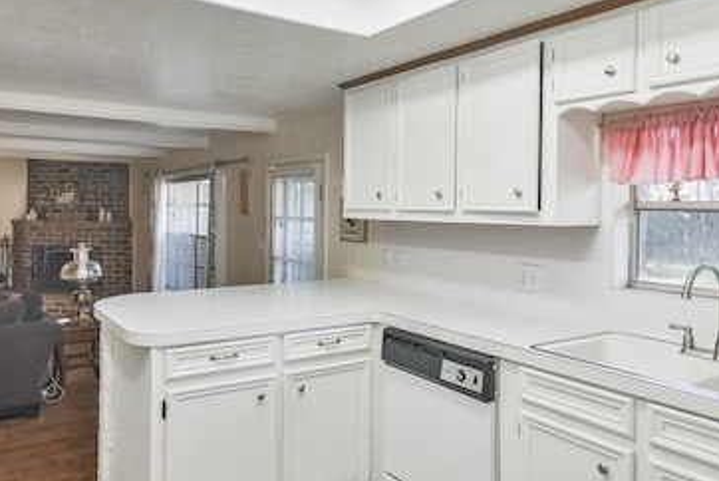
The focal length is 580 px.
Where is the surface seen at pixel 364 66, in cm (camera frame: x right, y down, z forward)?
(1, -90, 295)

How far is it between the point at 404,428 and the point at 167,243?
5371 mm

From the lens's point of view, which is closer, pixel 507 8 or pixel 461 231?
pixel 507 8

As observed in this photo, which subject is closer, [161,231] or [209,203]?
[209,203]

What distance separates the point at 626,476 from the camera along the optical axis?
185cm

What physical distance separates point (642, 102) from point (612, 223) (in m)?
0.56

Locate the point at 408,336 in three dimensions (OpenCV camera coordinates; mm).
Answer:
(197, 410, 2564)

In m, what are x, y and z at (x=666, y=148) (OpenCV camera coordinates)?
(1.12, -0.35, 2.26)

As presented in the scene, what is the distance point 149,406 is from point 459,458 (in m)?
1.21

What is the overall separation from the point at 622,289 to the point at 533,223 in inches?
17.1

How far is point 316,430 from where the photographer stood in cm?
260

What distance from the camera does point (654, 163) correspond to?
7.50 ft

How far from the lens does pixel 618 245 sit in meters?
2.46

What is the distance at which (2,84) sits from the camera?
328cm

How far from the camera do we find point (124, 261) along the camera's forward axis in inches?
328

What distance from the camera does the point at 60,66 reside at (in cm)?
286

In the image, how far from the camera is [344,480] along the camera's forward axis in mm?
2721

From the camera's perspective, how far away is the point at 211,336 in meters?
2.22

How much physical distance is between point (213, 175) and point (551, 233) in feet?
11.9

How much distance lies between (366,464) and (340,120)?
2103 mm

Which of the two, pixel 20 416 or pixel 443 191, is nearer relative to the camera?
pixel 443 191

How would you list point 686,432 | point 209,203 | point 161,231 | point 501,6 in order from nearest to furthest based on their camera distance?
point 686,432 → point 501,6 → point 209,203 → point 161,231

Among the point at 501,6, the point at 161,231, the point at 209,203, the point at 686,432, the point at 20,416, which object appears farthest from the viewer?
the point at 161,231
